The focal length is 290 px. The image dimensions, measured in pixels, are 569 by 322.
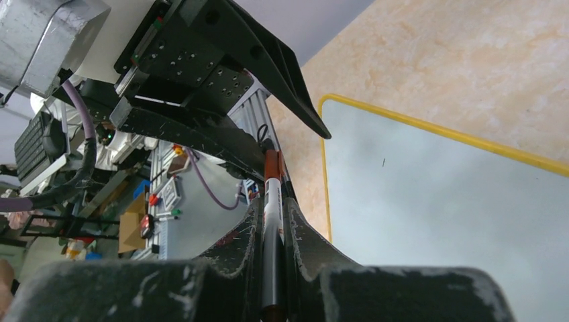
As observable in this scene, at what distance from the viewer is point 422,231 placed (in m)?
0.29

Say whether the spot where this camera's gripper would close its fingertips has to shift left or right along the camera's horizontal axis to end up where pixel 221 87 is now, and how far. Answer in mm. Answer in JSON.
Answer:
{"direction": "left", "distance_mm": 43}

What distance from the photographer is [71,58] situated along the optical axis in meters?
0.13

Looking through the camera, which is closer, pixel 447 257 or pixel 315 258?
pixel 315 258

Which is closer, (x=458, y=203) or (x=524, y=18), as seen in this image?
(x=458, y=203)

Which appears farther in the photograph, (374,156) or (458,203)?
(374,156)

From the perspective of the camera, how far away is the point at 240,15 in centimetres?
16.4

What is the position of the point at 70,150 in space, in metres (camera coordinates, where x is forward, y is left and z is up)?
(0.682, 0.510, 0.030)

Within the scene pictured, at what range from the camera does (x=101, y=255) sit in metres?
3.12

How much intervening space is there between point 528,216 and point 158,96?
0.865 ft

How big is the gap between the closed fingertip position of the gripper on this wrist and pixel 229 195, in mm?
634

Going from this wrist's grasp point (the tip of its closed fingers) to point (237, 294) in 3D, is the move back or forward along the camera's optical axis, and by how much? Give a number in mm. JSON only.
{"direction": "back", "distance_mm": 102}

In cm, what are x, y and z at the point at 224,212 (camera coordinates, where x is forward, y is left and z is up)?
(75.2, 15.6, -12.8)

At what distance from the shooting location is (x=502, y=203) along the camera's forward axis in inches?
8.13

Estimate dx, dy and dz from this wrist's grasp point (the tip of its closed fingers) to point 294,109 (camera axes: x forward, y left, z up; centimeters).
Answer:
(4.0, -1.1, 5.5)

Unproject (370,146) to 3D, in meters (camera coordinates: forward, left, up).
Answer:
(0.307, -0.090, 0.017)

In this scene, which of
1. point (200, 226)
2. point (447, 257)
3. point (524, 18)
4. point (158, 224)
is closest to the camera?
point (447, 257)

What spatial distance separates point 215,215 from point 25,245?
5063 mm

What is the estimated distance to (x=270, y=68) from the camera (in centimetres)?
17.2

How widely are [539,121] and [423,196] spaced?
10.19 inches

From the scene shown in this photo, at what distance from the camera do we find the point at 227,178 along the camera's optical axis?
31.46 inches

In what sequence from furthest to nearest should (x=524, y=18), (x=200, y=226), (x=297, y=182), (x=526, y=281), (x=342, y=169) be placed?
1. (x=200, y=226)
2. (x=297, y=182)
3. (x=524, y=18)
4. (x=342, y=169)
5. (x=526, y=281)

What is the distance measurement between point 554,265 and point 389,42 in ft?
1.77

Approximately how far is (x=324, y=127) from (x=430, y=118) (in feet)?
1.19

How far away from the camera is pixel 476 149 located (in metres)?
0.21

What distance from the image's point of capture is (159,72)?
0.17m
